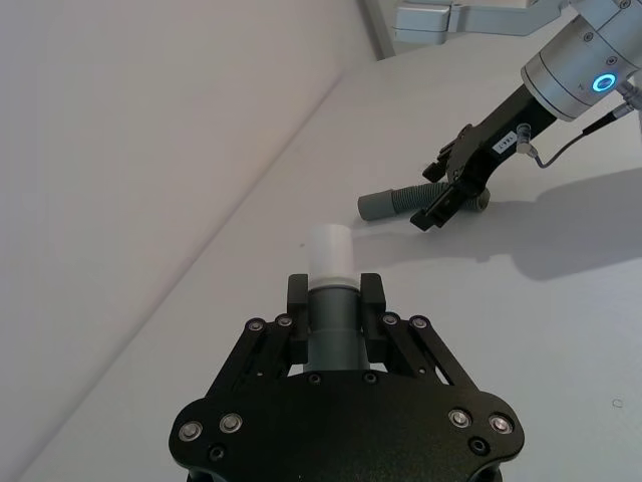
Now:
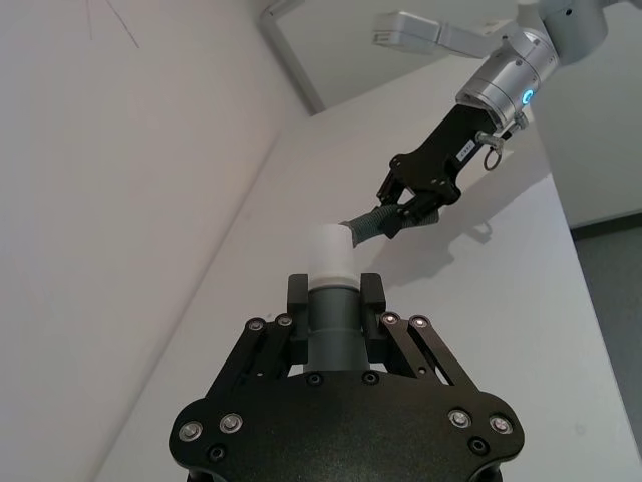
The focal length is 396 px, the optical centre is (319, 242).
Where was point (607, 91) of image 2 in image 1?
out of view
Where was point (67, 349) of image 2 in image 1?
[109, 239]
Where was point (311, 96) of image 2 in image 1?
[385, 41]
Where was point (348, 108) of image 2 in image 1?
[423, 56]
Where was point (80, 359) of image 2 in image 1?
[120, 251]
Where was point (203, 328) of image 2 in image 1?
[238, 247]
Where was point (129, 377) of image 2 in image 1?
[162, 279]
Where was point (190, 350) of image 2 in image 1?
[222, 265]
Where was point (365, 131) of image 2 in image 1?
[437, 79]
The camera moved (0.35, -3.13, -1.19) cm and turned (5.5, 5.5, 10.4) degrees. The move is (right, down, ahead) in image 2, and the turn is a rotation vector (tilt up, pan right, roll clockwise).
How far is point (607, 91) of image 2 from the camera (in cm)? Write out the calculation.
In image 1: out of view, so can't triangulate
Depth: about 87.7 cm
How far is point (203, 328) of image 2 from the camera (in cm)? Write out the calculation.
In image 1: (238, 247)
Lens distortion: small
Without the rotation = (238, 247) rotated by (-5.5, -5.5, -10.4) degrees = (203, 304)
Disparity in y = 304 - 328 = -24 px
Pixels from centre = 304 - 242 = 62 px
Depth = (focal length * move down - pixels from centre * move ahead) / disparity = (396 * (-3.13) - 62 * (-1.19)) / (-24) = (-1239.48 - (-73.78)) / (-24) = -1165.7 / (-24) = 48.6 cm
